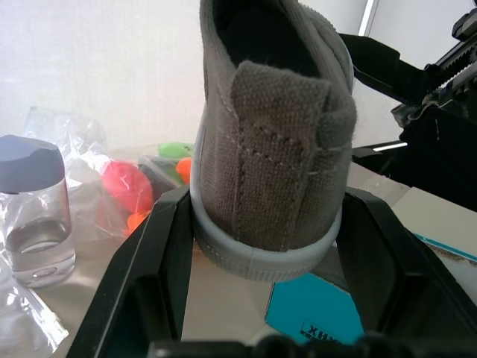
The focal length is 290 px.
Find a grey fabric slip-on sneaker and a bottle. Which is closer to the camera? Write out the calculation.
Grey fabric slip-on sneaker: pixel (272, 156), depth: about 6.2 cm
Bottle: pixel (33, 266), depth: about 30.0 cm
Compare the depths: 6.2 < 30.0
Closer: grey fabric slip-on sneaker
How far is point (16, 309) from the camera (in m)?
0.28
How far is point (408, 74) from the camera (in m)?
0.18
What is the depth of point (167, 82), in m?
0.57
